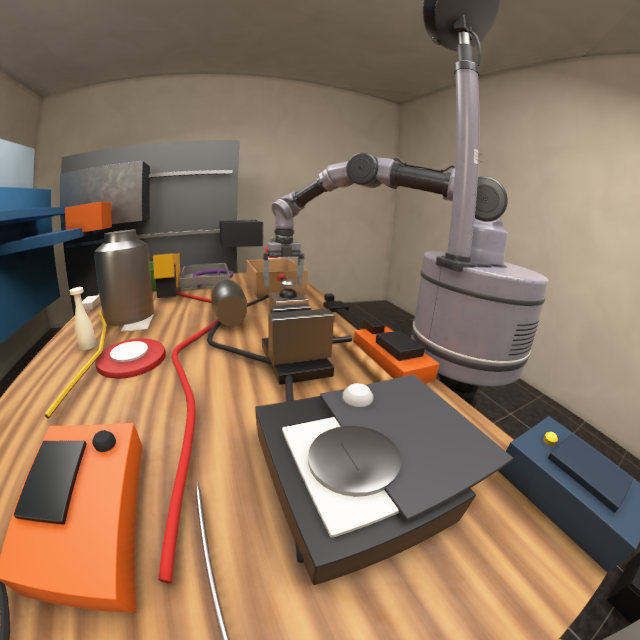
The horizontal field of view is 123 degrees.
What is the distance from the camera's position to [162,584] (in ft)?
0.629

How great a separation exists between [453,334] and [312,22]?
92.12 inches

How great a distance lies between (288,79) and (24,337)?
3750 millimetres

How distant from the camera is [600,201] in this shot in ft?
3.965

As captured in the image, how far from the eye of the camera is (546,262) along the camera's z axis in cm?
171.9

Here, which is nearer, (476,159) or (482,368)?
(476,159)

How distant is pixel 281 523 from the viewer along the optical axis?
297mm

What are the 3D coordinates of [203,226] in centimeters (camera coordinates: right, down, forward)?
(-97.3, -78.1, 227.0)

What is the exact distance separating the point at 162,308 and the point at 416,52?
8.718ft

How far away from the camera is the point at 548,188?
157.5 cm

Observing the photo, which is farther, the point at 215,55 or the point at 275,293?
the point at 215,55

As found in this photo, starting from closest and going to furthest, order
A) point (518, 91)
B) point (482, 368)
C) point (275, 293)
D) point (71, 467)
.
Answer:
point (71, 467) < point (482, 368) < point (275, 293) < point (518, 91)

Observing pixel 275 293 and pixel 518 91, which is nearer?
pixel 275 293

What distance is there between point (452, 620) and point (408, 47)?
294.2cm

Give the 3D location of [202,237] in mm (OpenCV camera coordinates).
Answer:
(-987, -693, 2300)

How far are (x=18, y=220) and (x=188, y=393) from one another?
1789 millimetres

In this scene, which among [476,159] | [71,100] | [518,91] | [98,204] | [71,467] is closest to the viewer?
[71,467]

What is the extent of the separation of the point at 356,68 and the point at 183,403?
309.7 centimetres

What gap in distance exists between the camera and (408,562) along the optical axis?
0.245 metres

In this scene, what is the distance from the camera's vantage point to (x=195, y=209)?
2.194 meters

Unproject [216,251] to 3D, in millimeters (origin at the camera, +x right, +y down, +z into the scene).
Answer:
(-883, -584, 2387)

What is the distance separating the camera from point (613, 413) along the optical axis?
3.987 feet

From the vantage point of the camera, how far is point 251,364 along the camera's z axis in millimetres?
657
